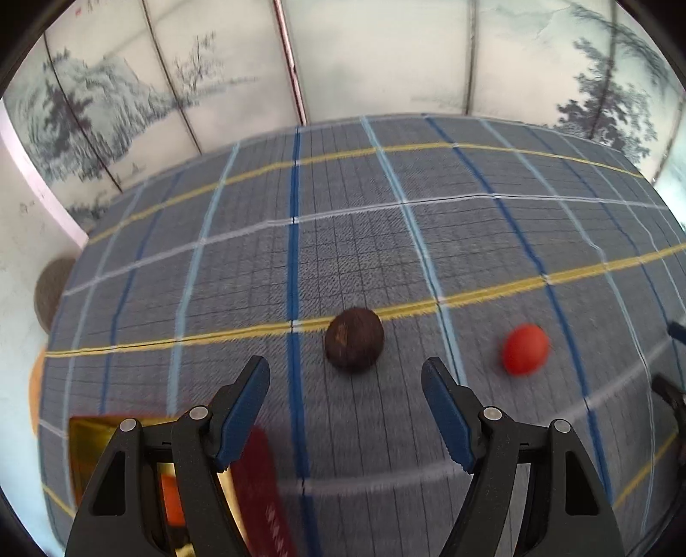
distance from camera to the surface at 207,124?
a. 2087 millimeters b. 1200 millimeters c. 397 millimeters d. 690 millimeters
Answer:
d
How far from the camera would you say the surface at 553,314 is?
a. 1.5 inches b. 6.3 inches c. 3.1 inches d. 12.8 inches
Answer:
b
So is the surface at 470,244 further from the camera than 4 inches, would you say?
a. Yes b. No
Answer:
a
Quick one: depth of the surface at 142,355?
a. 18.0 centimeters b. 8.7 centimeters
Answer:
a
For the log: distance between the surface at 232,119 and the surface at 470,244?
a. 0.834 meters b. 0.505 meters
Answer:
a
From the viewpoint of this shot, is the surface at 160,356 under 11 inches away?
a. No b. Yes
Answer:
b
